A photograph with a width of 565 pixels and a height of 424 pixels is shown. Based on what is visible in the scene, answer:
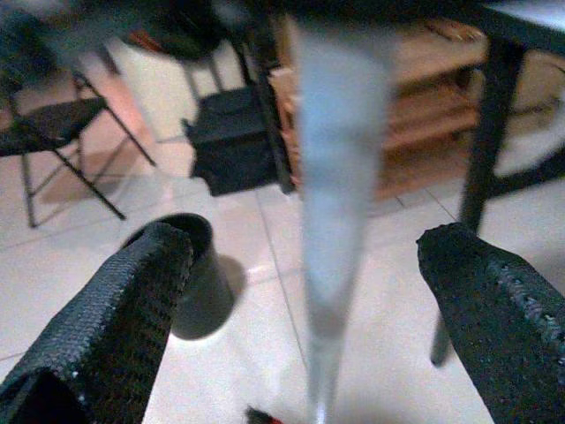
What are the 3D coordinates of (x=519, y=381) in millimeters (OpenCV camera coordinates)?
(43, 31, 64)

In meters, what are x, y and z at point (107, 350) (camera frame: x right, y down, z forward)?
(-0.029, 0.024, 0.060)

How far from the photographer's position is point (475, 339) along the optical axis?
76 millimetres

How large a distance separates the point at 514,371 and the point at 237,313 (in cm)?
100.4

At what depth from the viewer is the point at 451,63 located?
0.87m

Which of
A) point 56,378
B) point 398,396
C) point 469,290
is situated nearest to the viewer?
point 56,378

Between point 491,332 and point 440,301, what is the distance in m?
0.02

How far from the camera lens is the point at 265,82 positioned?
1075 mm

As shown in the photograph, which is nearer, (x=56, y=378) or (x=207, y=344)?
(x=56, y=378)

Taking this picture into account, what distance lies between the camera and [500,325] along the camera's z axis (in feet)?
0.23

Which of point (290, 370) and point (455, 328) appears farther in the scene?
point (290, 370)

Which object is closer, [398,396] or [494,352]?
[494,352]

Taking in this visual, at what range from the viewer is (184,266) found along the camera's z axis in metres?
0.10

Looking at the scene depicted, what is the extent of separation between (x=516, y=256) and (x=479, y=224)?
19.38 inches

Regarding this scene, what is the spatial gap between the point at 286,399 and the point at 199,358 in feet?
0.88

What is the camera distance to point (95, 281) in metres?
0.07

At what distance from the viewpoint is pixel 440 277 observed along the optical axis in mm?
90

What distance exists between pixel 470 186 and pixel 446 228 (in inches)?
16.78

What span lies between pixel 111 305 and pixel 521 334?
2.89 inches

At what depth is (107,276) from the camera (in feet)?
0.23

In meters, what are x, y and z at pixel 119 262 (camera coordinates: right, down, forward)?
(-0.034, 0.012, 0.074)

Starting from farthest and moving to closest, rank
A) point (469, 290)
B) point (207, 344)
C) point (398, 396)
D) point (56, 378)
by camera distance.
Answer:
point (207, 344), point (398, 396), point (469, 290), point (56, 378)

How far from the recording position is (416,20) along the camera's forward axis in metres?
0.08
